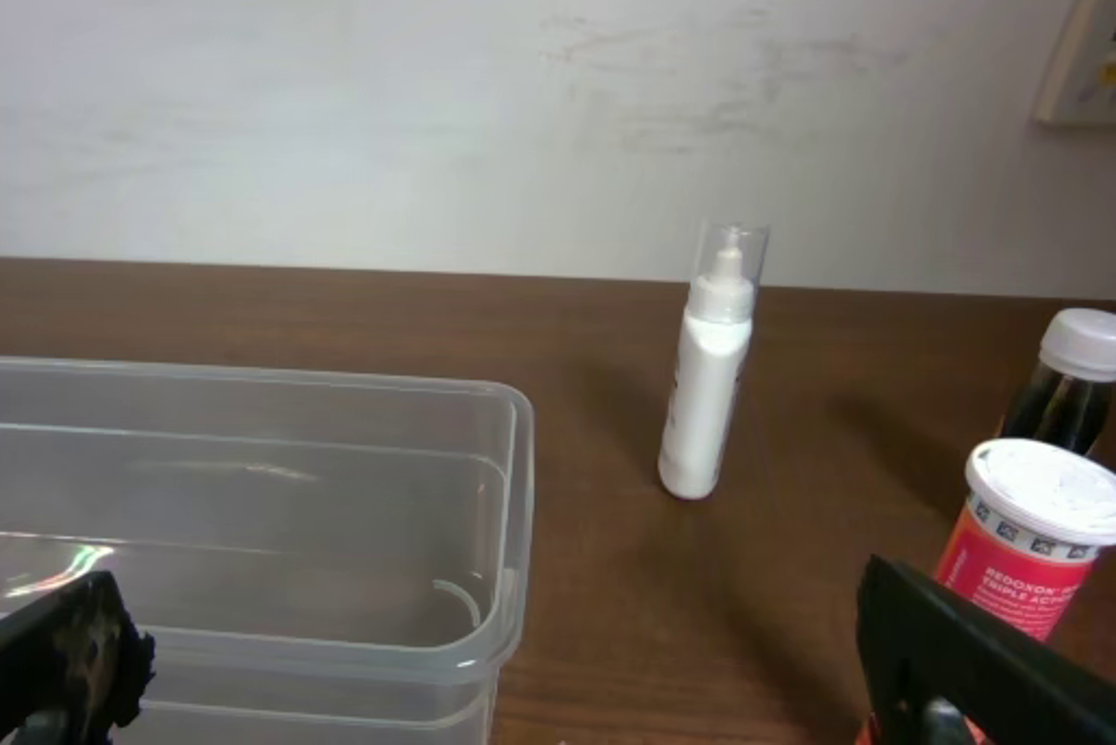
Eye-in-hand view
**Question:** Give me a length estimate for the small white bottle at column 717, row 324. A rough figure will do. Say it as you would aloud.
**Answer:** fourteen centimetres

**Question:** Is the small white bottle at column 717, row 324's width bigger than 5 centimetres? True or false?
**Answer:** false

**Question:** How far away from the viewer does the white cap at column 1093, row 339 sit? A rough figure will do. Say it as you would aloud.
**Answer:** twenty-eight centimetres

**Question:** Could you work out the distance between the small white bottle at column 717, row 324 and the white cap at column 1093, row 339? A rough figure will do. Say it as you would aloud.
**Answer:** fifteen centimetres

